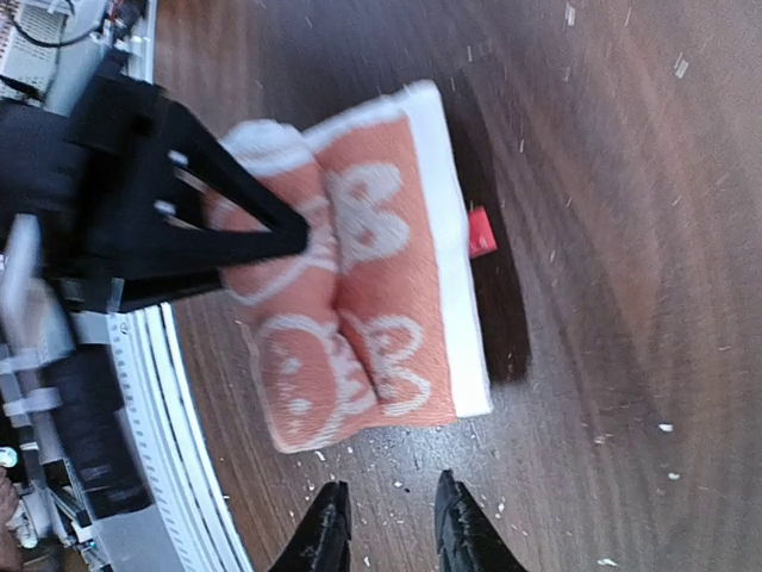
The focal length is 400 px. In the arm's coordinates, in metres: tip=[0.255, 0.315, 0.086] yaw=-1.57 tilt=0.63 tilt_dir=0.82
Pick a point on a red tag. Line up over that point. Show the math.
Red tag: at (482, 243)
Spot straight below the gripper: (476, 417)
Error right in the image ≈ 0.006 m
Error up in the image ≈ 0.068 m
Image right, in the arm's axes = (cos(yaw), sin(yaw)) = (cos(-1.57), sin(-1.57)) = (0.001, -1.000)
Image up, in the arm's axes = (-sin(yaw), cos(yaw)) = (1.000, 0.001)
Move = error right * image right + error up * image up = 0.006 * (0.001, -1.000) + 0.068 * (1.000, 0.001) = (0.068, -0.006) m
Target = tip + move = (0.255, 0.315) + (0.068, -0.006) = (0.323, 0.309) m
Distance to move = sqrt(0.068^2 + (-0.006)^2) = 0.068 m
Lined up to begin with (within 0.02 m)? 0.068 >= 0.02, so no
